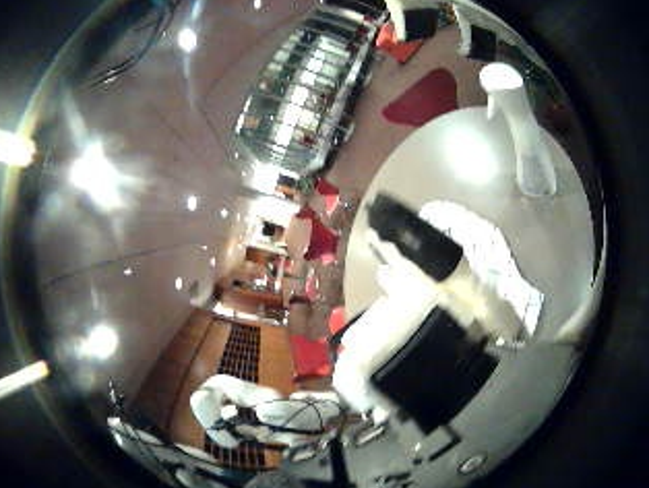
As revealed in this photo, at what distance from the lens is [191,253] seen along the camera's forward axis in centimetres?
301.8

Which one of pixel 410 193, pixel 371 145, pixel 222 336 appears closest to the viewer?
pixel 410 193

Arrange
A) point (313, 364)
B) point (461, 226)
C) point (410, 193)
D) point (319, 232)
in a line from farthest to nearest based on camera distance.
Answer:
point (319, 232), point (313, 364), point (410, 193), point (461, 226)

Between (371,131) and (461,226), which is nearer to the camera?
(461,226)

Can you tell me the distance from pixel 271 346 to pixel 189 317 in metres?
2.45

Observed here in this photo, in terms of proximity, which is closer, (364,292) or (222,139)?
(364,292)

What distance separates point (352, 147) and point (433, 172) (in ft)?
11.97

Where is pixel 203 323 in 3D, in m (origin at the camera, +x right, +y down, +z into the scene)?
(-3.238, 2.182, 3.274)

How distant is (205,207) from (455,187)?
4.40 m

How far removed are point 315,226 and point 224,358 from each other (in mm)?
3596

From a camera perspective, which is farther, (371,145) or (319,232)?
(371,145)

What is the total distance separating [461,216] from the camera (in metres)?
0.29

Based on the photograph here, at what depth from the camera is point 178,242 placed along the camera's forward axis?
246.1 cm

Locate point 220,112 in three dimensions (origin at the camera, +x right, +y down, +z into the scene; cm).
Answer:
(-217.0, -274.5, 221.4)

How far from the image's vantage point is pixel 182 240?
2603 millimetres

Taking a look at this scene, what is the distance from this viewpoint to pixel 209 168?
2.83 meters

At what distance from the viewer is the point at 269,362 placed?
2986mm

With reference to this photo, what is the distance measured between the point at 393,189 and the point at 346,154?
12.269 feet

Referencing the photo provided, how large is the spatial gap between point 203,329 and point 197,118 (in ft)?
15.49

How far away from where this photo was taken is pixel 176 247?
2.42 metres

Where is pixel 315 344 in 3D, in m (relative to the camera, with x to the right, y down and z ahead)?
(-0.080, 0.922, 1.301)

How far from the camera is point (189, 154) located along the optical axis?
1.97 m

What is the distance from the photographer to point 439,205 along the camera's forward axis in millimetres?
350
